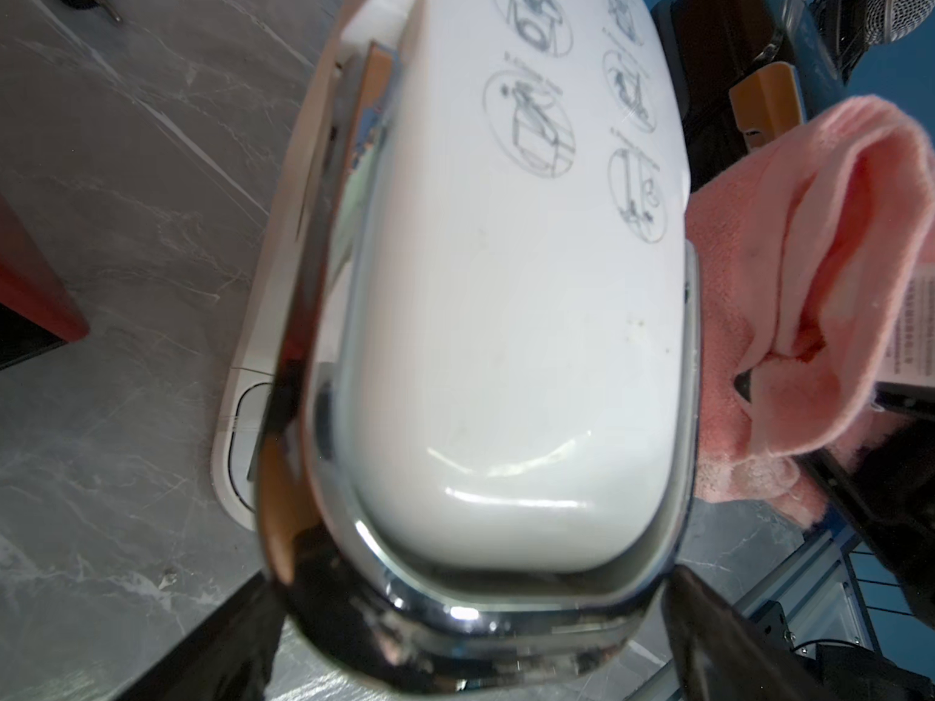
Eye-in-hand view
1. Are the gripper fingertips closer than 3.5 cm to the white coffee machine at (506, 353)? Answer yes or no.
no
